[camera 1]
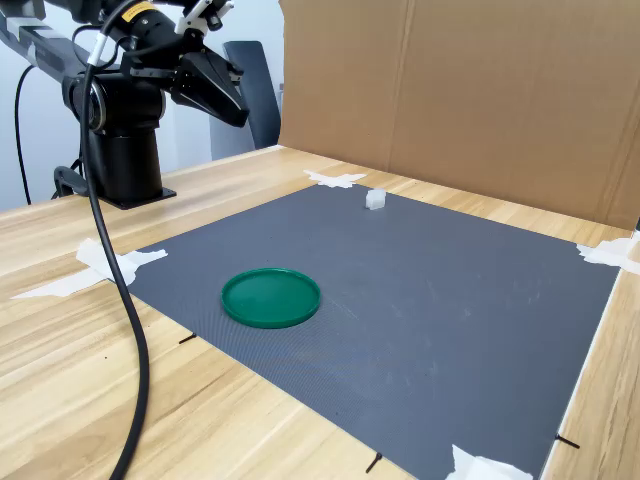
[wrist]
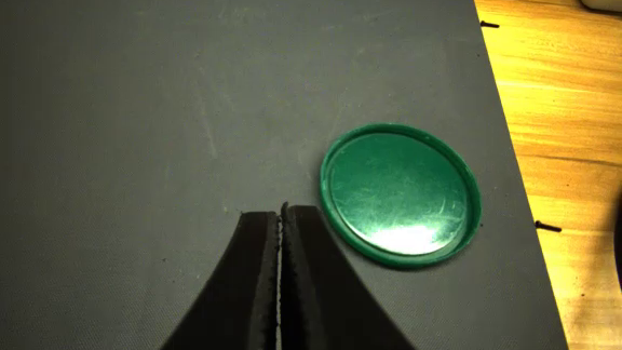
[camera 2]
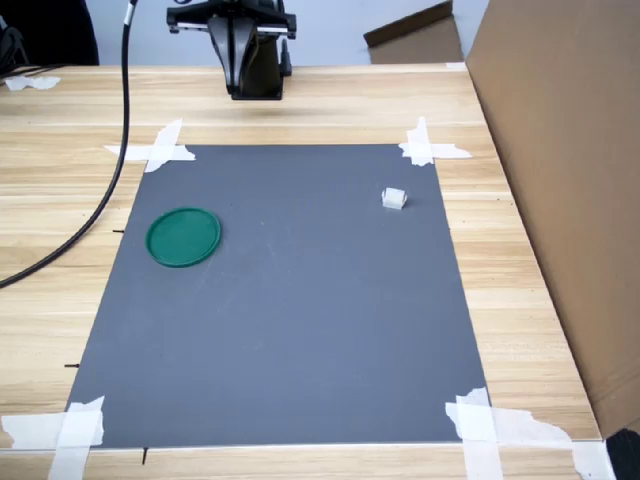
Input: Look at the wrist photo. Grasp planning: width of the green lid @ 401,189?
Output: about 2.9in
